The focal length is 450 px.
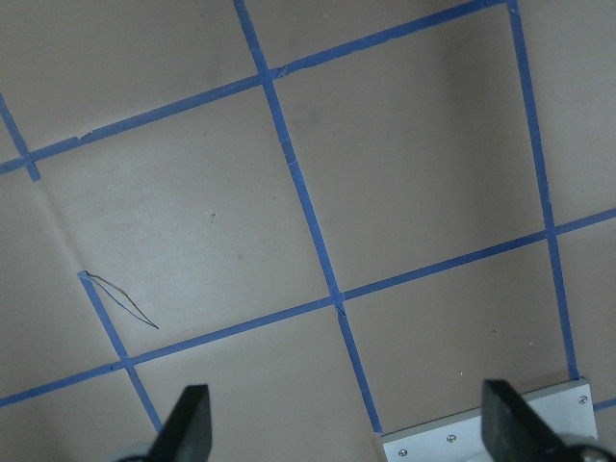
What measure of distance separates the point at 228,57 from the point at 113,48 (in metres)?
0.11

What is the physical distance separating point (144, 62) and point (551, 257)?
0.46m

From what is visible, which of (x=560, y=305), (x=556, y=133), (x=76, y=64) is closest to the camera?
(x=76, y=64)

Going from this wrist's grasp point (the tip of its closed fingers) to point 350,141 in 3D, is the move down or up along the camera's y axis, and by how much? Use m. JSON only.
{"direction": "up", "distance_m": 0.145}

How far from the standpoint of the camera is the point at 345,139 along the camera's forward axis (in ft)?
1.45

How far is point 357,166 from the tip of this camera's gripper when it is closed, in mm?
315

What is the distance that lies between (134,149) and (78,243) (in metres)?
0.12

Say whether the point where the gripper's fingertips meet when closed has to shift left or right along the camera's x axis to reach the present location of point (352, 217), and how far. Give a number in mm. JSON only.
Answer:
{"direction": "right", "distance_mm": 33}

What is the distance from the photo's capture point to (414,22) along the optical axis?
1.355ft

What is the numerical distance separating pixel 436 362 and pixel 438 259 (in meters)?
0.13

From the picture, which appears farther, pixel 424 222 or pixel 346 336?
pixel 346 336

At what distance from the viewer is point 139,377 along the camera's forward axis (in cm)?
50.8

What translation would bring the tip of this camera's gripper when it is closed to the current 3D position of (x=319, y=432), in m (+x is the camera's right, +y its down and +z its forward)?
(-0.001, 0.184, 0.377)

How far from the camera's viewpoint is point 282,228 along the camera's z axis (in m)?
0.46

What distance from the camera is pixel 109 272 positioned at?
471 mm

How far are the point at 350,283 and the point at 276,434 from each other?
21.2 cm

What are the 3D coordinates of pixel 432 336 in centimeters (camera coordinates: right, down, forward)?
(13.8, 11.9, 50.5)

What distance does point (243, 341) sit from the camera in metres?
0.50

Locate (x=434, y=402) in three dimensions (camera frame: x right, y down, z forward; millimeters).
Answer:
(148, 204, 531)

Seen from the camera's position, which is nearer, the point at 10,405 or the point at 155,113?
the point at 155,113

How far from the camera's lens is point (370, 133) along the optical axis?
17.31 inches

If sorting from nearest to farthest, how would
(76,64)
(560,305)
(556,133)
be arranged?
(76,64) < (556,133) < (560,305)

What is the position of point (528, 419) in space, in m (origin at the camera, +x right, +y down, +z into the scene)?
(0.058, 0.050, 0.118)

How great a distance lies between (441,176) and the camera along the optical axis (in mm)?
454

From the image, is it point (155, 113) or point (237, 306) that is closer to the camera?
point (155, 113)

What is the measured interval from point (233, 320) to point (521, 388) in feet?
1.14

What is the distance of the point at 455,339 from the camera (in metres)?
0.51
